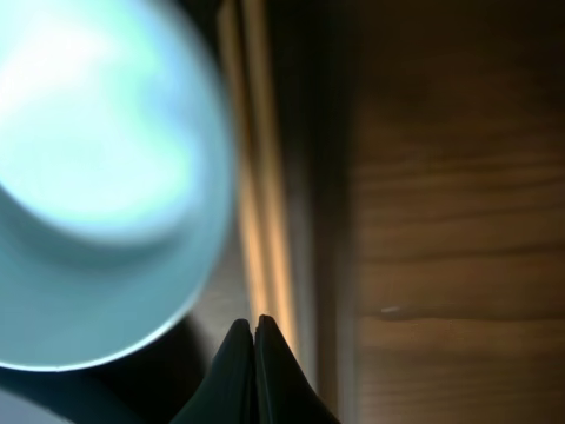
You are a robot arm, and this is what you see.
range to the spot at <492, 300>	6.8 inches
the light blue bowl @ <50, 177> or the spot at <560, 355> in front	The light blue bowl @ <50, 177>
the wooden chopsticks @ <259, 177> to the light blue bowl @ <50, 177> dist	3.3 inches
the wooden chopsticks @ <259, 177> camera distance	6.0 inches
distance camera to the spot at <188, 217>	6.0 inches
